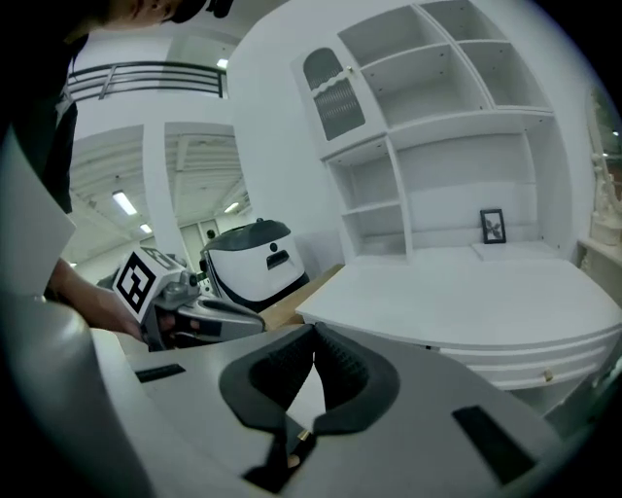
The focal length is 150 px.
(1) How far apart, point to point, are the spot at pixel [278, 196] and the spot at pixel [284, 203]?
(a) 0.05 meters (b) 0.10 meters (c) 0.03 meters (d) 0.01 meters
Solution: b
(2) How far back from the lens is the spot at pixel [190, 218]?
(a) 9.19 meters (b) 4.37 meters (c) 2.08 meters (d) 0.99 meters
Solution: b
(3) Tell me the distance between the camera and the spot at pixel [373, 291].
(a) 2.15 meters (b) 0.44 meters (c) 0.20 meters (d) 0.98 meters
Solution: b
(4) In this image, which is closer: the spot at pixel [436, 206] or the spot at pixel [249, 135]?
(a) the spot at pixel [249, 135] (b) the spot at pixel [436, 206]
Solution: b
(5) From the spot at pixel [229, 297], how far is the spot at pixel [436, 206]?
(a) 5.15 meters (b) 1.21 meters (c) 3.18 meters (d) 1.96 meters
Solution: b
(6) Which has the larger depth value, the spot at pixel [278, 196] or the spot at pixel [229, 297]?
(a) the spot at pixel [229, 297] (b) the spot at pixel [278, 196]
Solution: b
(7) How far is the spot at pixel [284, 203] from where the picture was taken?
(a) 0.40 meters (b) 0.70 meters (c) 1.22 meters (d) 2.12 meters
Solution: c
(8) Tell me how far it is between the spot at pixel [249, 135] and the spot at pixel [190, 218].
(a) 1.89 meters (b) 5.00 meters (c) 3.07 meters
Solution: b
